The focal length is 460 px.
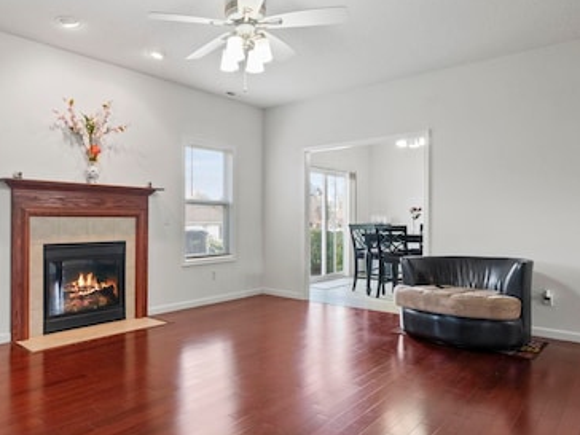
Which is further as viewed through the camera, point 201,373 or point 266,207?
point 266,207

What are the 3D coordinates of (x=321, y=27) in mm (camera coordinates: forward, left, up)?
(4184, -245, 1680)

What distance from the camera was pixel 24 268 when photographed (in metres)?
3.95

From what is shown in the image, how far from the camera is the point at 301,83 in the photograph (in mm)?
5881

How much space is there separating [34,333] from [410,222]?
24.2ft

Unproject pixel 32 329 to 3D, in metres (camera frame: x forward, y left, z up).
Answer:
(4.02, 2.48, -1.08)

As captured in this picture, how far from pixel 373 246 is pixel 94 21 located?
518 cm

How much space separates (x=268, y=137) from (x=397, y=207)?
149 inches

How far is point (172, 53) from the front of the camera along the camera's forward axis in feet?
15.2

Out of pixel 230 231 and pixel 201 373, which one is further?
pixel 230 231

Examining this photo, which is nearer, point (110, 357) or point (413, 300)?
point (110, 357)

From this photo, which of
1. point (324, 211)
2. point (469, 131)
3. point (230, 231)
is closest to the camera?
point (469, 131)

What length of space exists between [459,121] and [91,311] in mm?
4555

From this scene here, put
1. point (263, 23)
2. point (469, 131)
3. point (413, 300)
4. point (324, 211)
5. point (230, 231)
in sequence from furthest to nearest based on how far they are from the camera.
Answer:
point (324, 211) > point (230, 231) > point (469, 131) > point (413, 300) > point (263, 23)

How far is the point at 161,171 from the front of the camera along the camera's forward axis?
5430mm

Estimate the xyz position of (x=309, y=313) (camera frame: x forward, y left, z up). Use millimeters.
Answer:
(5724, -212, -1187)

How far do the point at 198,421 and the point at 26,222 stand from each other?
8.88 ft

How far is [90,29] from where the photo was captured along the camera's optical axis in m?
3.93

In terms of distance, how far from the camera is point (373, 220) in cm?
984

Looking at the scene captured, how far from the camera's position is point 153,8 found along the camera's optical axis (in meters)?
3.64

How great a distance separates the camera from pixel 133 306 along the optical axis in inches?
196

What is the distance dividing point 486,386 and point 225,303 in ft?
11.7

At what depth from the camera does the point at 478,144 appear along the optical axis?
17.6ft
